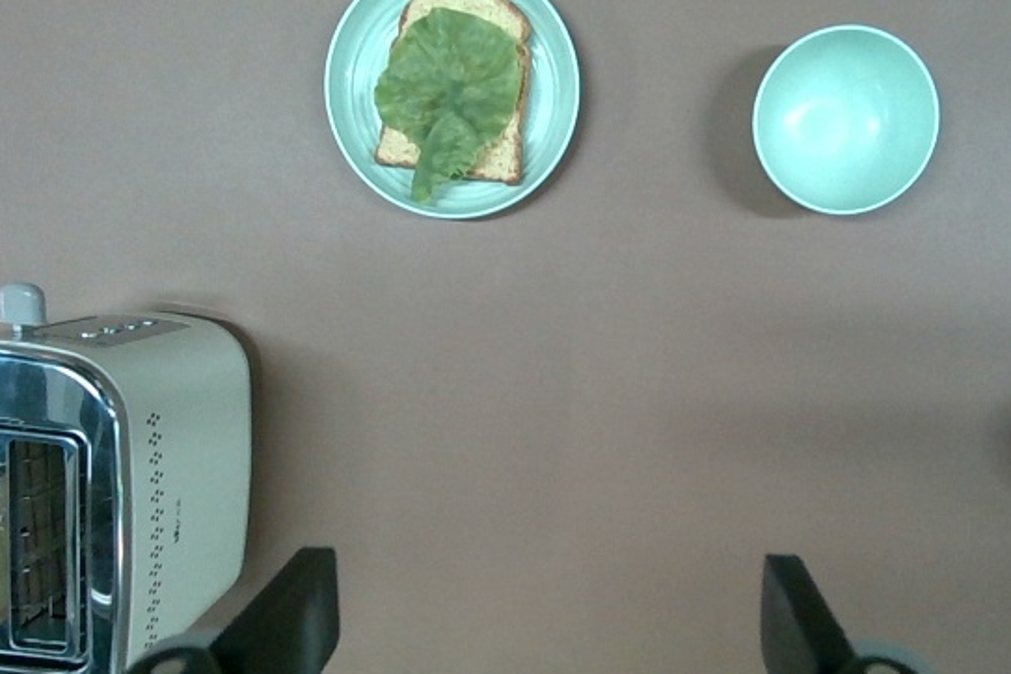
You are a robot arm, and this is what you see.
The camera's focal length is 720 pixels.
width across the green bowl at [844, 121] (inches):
5.3
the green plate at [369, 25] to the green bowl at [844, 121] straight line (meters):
0.378
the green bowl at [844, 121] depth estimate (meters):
0.561
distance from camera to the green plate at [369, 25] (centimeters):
56.1
